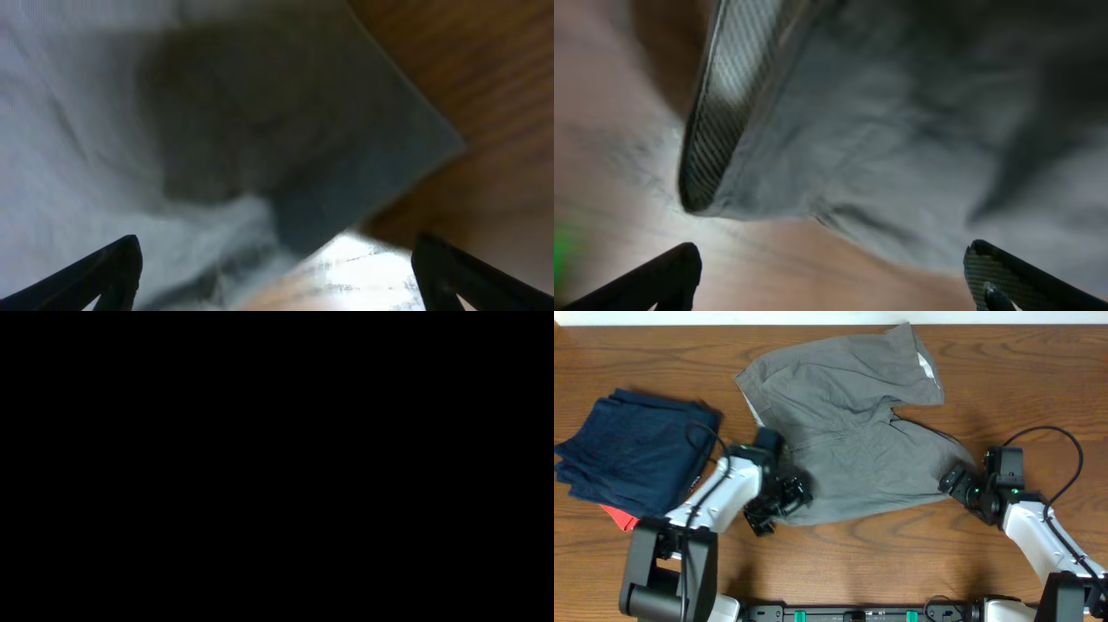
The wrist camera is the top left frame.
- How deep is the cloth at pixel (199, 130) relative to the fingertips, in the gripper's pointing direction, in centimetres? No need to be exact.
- ~4 centimetres
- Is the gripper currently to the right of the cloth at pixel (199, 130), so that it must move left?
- yes
